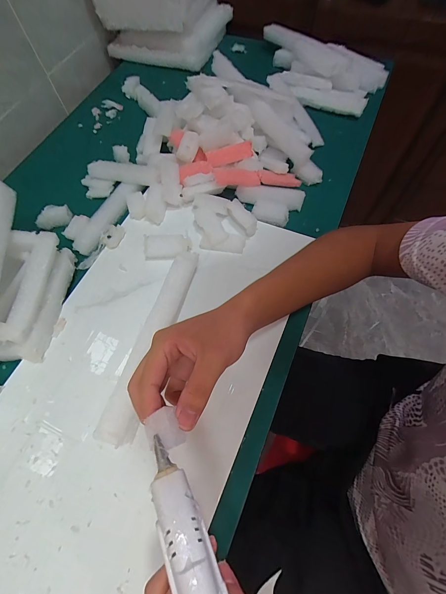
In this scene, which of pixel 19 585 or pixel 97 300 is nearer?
pixel 19 585

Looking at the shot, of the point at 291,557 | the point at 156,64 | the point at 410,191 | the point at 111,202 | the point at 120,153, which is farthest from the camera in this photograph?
the point at 410,191

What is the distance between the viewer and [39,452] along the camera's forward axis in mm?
332

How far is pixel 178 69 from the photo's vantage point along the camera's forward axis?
63.5 centimetres

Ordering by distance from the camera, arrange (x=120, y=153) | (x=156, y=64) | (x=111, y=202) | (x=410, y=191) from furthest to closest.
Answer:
1. (x=410, y=191)
2. (x=156, y=64)
3. (x=120, y=153)
4. (x=111, y=202)

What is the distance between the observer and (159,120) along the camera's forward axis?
20.01 inches

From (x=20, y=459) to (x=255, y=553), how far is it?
313 millimetres

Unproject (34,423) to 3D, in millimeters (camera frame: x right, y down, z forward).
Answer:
(-224, 151, 345)

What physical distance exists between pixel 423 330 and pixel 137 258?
1.094m

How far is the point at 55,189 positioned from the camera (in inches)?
20.47

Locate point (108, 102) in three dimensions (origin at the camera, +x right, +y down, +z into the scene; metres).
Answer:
(-0.234, -0.397, 0.590)

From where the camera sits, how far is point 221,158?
481mm

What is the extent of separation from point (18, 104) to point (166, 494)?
2.195 feet

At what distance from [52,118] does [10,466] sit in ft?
2.061

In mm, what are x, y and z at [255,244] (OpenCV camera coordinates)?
(50, -80, 440)

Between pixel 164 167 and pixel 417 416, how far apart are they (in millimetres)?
483

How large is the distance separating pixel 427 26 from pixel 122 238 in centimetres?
70.6

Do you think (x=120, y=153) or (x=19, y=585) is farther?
(x=120, y=153)

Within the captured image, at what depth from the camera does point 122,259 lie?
438mm

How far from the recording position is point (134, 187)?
47.4cm

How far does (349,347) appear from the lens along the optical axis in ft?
3.585

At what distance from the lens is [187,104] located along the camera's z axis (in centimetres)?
51.0

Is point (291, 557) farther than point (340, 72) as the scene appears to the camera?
No
